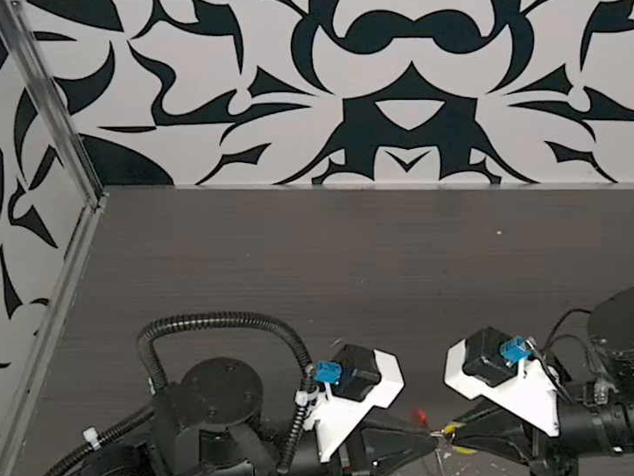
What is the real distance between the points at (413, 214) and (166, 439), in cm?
83.6
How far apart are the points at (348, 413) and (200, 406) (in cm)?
10.5
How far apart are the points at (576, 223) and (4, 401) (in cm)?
100.1
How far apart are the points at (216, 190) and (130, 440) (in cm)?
80.3
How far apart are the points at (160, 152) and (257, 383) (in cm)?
85.6
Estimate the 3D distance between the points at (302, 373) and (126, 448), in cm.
14.3
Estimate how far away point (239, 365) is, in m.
0.473
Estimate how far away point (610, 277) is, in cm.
112.6
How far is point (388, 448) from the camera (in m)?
0.527
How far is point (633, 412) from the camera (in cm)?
45.7
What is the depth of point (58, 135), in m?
1.151
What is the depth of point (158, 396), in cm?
44.5
